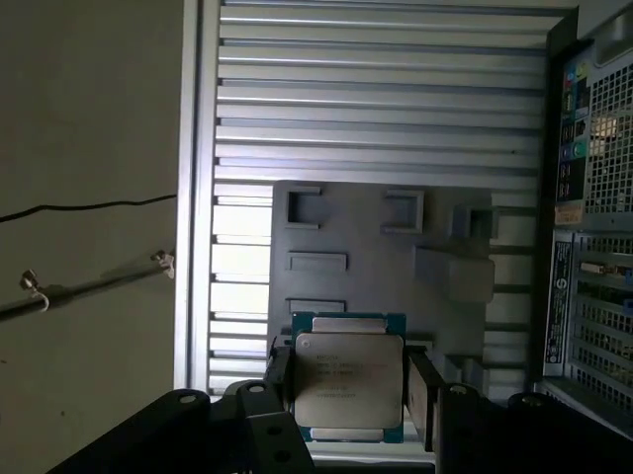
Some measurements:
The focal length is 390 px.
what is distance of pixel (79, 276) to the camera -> 1237 millimeters, roughly.
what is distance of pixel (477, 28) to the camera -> 385 millimeters, roughly.
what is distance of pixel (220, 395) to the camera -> 405 millimeters, roughly.
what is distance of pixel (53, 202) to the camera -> 1229 millimeters, roughly.
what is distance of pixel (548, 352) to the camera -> 376 millimeters, roughly.
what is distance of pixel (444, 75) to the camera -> 388 millimeters, roughly.
